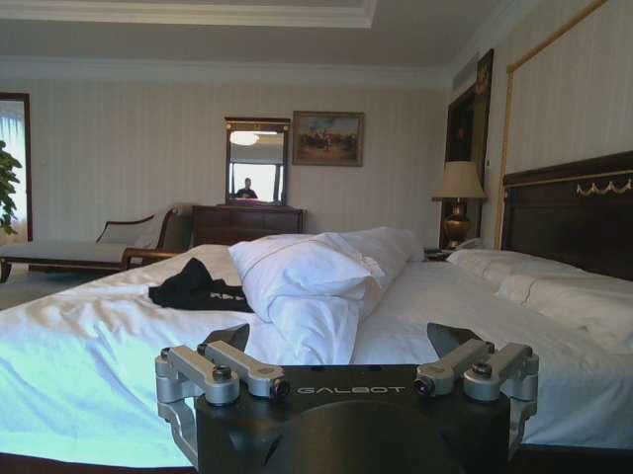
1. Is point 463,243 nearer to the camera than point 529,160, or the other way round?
Point 529,160.
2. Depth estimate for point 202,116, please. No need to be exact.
Approximately 14 feet.
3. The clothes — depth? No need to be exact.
Approximately 4 feet.
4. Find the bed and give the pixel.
89,341
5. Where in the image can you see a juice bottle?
Not in this picture.
